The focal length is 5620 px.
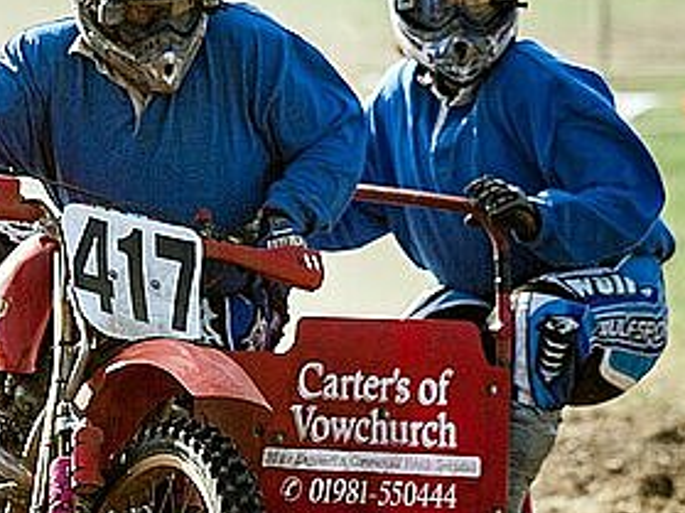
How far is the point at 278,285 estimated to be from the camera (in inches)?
577

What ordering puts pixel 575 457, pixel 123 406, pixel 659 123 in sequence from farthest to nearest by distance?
1. pixel 659 123
2. pixel 575 457
3. pixel 123 406

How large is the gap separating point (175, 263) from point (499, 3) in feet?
9.73

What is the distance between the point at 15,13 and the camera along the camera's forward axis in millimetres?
46024

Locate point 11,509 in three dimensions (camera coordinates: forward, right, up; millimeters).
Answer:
(13724, -809, -618)

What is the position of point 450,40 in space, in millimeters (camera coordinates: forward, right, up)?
(15801, 304, 608)

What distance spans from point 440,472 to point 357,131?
4.13ft

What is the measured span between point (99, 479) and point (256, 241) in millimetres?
1141

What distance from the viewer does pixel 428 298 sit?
1611 cm

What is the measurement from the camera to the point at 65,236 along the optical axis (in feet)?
42.3

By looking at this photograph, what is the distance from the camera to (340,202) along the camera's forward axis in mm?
14492

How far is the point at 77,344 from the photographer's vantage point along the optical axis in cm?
1322

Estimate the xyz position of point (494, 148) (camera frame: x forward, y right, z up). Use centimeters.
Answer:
(1593, 43, 31)

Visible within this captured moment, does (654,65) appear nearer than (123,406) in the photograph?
No

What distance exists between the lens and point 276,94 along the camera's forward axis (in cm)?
1458

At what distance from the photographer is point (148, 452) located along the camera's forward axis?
12.8 meters

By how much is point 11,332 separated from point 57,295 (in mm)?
475

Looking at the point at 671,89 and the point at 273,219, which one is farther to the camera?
the point at 671,89

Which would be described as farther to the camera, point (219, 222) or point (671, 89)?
point (671, 89)

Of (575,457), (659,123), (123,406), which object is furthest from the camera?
(659,123)

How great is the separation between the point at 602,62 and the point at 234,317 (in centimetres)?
3614

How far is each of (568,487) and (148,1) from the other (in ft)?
30.2

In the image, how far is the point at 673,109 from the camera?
4271cm
